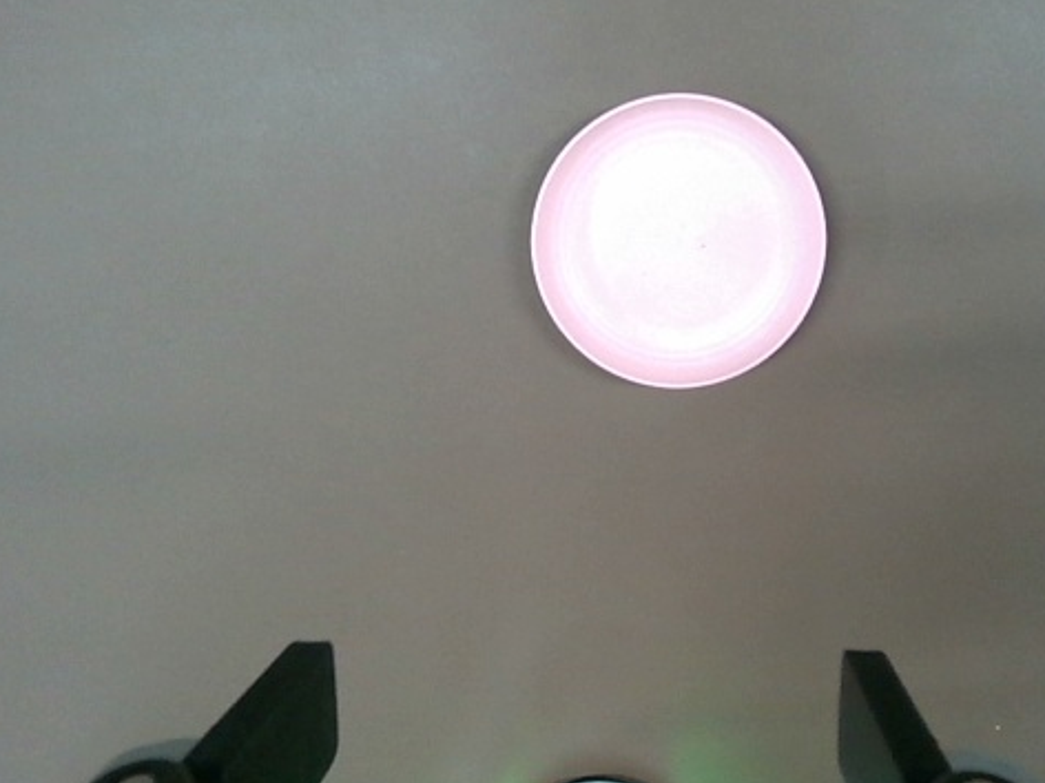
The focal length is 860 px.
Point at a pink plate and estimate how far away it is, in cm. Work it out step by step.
Pixel: (676, 222)
Endpoints: (532, 239), (824, 239)
Size in pixels = 824 - 532 = 292 px
Real size ~ 19.6 cm
Distance from the camera = focal length * real size / size in pixels = 860 * 19.6 / 292 = 57.7 cm
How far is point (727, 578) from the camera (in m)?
0.672
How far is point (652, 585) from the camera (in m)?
0.673
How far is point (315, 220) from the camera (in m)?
0.596
